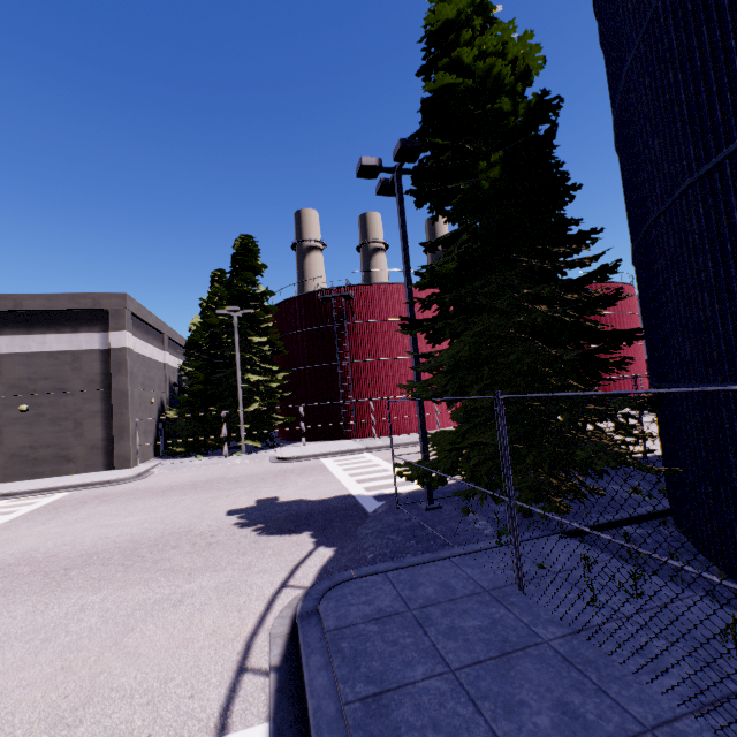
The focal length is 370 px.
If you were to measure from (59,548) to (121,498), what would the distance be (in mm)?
6037

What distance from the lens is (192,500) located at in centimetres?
1413

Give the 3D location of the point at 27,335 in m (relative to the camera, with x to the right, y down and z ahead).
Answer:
(-20.33, -1.95, 21.94)

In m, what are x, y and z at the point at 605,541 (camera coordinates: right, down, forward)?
(4.67, 3.42, 7.27)

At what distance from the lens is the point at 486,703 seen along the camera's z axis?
365 cm

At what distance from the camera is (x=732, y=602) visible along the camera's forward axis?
5.07m

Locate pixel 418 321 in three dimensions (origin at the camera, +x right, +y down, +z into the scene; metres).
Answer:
(1.29, -1.21, 9.52)

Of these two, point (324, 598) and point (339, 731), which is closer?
point (339, 731)

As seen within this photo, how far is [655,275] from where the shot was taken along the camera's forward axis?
6977mm

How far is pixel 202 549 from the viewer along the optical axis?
9.02 m

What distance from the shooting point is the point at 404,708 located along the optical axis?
12.0ft

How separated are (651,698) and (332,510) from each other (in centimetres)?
869

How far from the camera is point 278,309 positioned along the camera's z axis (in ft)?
98.1

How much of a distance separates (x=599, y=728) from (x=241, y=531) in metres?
8.89

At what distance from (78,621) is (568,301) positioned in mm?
12195

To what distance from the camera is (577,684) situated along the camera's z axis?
377cm

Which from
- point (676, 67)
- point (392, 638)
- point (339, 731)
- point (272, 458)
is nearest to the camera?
point (339, 731)

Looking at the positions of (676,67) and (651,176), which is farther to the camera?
(651,176)

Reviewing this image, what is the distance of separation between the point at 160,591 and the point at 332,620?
4.02 meters

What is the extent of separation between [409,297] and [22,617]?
10669 millimetres

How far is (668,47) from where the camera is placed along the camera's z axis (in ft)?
18.9

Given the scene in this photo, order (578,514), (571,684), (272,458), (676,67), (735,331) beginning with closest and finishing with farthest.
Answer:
(571,684)
(735,331)
(676,67)
(578,514)
(272,458)

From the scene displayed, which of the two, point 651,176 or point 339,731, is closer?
point 339,731
